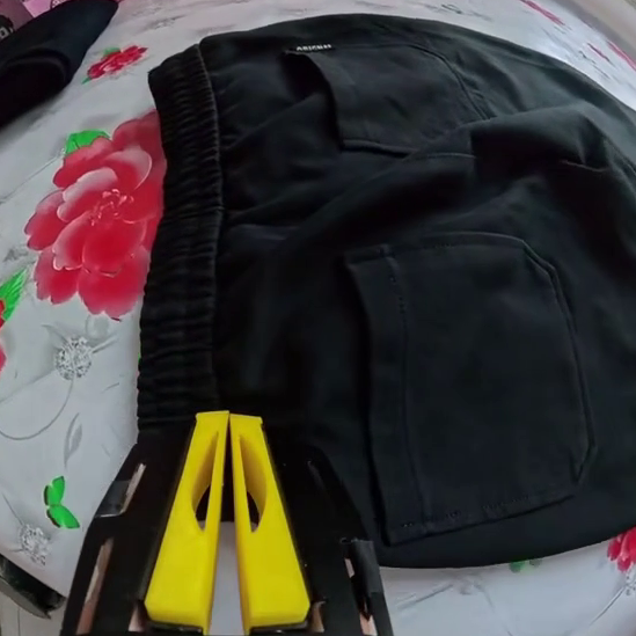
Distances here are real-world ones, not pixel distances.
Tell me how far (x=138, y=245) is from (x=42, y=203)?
0.119 m

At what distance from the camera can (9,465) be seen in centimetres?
12.6

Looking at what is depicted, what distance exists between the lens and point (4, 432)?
133 millimetres

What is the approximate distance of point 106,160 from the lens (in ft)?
0.683

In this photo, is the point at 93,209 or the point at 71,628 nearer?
the point at 71,628

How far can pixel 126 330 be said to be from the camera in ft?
0.534

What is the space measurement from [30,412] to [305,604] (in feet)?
0.652

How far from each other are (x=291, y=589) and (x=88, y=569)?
4.6 centimetres

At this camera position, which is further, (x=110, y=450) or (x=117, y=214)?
(x=117, y=214)

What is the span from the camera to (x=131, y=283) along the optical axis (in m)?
0.173

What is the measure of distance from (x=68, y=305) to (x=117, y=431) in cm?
9.3

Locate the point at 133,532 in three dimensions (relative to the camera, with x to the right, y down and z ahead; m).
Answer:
(-0.041, 0.048, 0.054)

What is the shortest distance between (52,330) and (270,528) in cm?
19.0

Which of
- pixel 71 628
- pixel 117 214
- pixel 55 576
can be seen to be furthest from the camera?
pixel 117 214

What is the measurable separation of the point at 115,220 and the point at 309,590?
22.8cm

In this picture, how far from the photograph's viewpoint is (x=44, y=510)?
0.118 metres

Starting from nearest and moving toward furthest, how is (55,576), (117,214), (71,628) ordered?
1. (71,628)
2. (55,576)
3. (117,214)

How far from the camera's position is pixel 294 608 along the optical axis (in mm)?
47

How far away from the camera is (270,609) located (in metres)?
0.046

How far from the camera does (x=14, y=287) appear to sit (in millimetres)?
174

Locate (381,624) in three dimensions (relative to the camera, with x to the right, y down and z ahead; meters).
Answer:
(0.018, 0.061, 0.048)

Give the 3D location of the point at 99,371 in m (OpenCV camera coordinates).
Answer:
(-0.123, 0.024, 0.154)

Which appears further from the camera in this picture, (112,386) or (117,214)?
(117,214)
